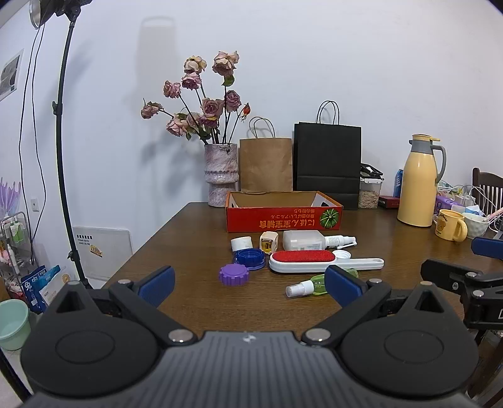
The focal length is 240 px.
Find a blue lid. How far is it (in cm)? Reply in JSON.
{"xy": [252, 258], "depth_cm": 43.7}
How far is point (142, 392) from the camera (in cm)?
3.5
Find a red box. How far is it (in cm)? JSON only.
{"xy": [273, 210], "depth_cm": 61.5}
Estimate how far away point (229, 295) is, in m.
0.358
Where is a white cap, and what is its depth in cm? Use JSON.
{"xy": [304, 288], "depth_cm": 34.1}
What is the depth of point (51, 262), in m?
1.146
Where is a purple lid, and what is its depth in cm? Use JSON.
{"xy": [233, 274], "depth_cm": 39.3}
